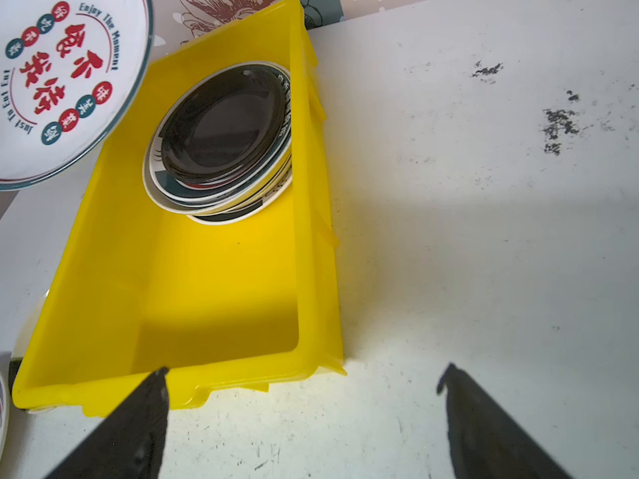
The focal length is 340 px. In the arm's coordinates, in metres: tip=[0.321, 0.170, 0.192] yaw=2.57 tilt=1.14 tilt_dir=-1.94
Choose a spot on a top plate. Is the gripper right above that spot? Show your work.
Top plate: at (43, 55)
Where the gripper would land: (408, 426)
Gap right in the image ≈ -0.221 m
Gap up in the image ≈ 0.237 m
Image right, in the arm's axes = (cos(yaw), sin(yaw)) = (cos(2.57), sin(2.57)) = (-0.841, 0.541)
Image up, in the arm's axes = (-sin(yaw), cos(yaw)) = (-0.541, -0.841)
Move = gap right × image right + gap up × image up = -0.221 × (-0.841, 0.541) + 0.237 × (-0.541, -0.841) = (0.058, -0.319) m
Goal = tip + move = (0.321, 0.170) + (0.058, -0.319) = (0.379, -0.149) m
Length of the move = √(0.058² + (-0.319)²) = 0.324 m
Lined up (within 0.02 m)? 0.324 ≥ 0.02, so no
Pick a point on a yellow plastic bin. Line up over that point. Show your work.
Yellow plastic bin: at (214, 302)
Where the gripper would land: (408, 426)
Gap right in the image ≈ -0.170 m
Gap up in the image ≈ 0.101 m
Image right, in the arm's axes = (cos(yaw), sin(yaw)) = (cos(2.57), sin(2.57)) = (-0.841, 0.541)
Image up, in the arm's axes = (-sin(yaw), cos(yaw)) = (-0.541, -0.841)
Move = gap right × image right + gap up × image up = -0.170 × (-0.841, 0.541) + 0.101 × (-0.541, -0.841) = (0.088, -0.177) m
Goal = tip + move = (0.321, 0.170) + (0.088, -0.177) = (0.409, -0.007) m
Length of the move = √(0.088² + (-0.177)²) = 0.198 m
Lined up to begin with (within 0.02 m)? 0.198 ≥ 0.02, so no
